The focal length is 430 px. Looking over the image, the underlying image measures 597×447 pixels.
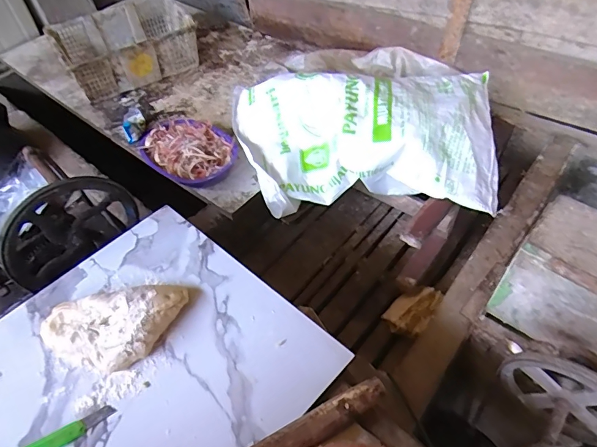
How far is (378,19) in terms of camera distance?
1.46 meters

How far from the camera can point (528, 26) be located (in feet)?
3.99

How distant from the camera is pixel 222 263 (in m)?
0.75

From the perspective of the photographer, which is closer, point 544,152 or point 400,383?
point 400,383

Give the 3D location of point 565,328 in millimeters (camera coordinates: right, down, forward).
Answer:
(457, 181, 731)

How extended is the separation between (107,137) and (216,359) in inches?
37.85

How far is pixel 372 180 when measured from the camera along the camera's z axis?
105.2cm

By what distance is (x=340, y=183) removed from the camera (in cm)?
106.5

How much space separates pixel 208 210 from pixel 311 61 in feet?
2.19

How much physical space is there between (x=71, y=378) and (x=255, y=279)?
311mm

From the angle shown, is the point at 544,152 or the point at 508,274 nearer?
the point at 508,274

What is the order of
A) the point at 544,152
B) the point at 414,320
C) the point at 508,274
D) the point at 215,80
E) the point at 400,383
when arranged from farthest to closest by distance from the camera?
1. the point at 215,80
2. the point at 544,152
3. the point at 414,320
4. the point at 400,383
5. the point at 508,274

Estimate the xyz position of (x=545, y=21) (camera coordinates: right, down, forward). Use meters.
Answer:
(0.674, -0.553, 1.164)

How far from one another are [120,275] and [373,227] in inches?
29.62

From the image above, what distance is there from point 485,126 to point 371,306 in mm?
548

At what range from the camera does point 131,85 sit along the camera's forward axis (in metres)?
1.48

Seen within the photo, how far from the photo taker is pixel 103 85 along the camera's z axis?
1.43 meters

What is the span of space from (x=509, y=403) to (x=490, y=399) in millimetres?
47

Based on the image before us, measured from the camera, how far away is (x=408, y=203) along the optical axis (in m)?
1.13

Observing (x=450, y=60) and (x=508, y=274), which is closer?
(x=508, y=274)

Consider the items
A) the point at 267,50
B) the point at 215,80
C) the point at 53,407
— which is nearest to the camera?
the point at 53,407

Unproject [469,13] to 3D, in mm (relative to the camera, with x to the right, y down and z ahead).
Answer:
(508, -624, 1268)

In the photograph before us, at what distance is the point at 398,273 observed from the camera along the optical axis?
3.602ft
